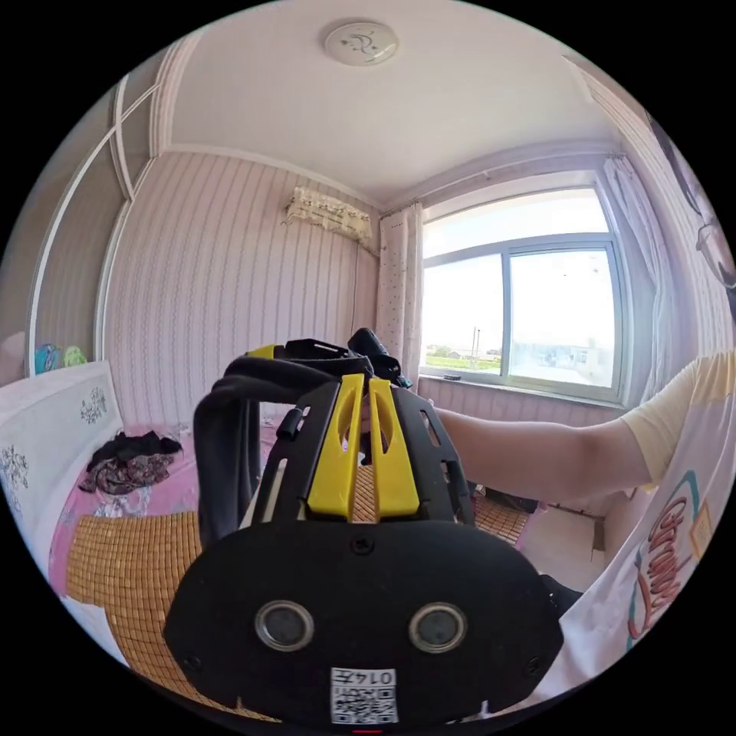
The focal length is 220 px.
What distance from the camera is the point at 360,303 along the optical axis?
2894 millimetres

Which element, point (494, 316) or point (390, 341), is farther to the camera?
point (390, 341)

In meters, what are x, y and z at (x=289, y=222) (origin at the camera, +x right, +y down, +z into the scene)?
(-0.944, -1.751, 2.013)

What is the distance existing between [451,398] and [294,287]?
2.20m

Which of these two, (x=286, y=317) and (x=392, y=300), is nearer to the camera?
(x=286, y=317)

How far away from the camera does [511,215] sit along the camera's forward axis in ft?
6.22

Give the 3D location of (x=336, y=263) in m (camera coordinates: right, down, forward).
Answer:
(-0.447, -1.445, 2.555)

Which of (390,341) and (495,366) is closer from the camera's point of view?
(495,366)

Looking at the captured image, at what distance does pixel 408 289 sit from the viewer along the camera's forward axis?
262.4 centimetres

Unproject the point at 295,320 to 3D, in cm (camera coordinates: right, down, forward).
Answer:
(-87.1, -62.3, 234.1)

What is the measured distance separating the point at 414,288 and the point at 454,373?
1162 millimetres

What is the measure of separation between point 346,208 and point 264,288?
57.87 inches

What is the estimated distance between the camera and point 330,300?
2593 mm

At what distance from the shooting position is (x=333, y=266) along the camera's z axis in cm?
253.9

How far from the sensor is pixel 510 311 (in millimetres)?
2007

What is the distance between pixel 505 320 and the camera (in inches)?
80.79

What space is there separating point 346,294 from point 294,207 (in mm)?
1274

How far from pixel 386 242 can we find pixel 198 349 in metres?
2.83

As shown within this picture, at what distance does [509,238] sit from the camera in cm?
198.1

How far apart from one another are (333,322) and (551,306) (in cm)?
253.2

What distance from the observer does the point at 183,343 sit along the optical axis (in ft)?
5.23
